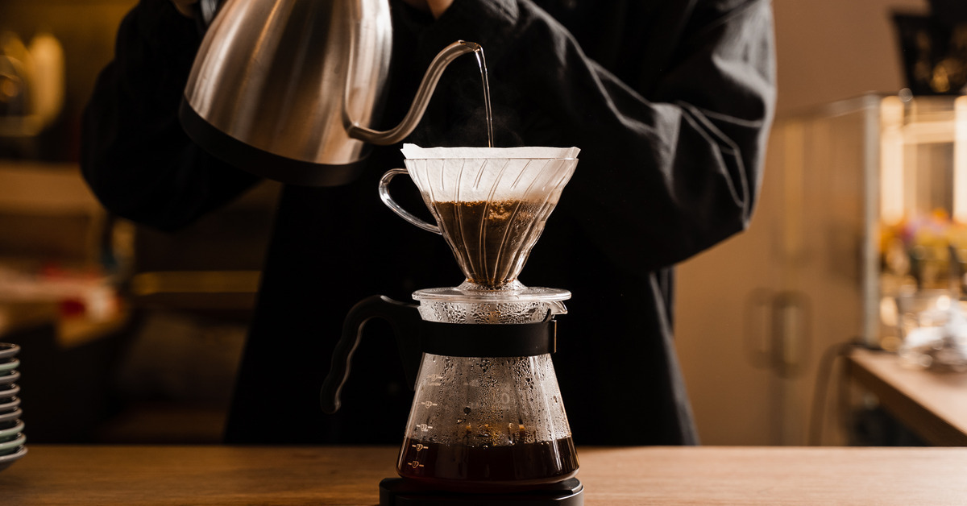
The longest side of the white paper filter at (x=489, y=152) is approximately 4.6 in.
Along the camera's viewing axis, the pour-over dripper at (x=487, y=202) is 33.2 in out.
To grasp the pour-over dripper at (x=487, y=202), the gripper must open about 4.6 in.
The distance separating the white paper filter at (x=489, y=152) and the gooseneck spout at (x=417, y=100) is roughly 2.3 in.
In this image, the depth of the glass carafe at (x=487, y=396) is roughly 33.0 in.
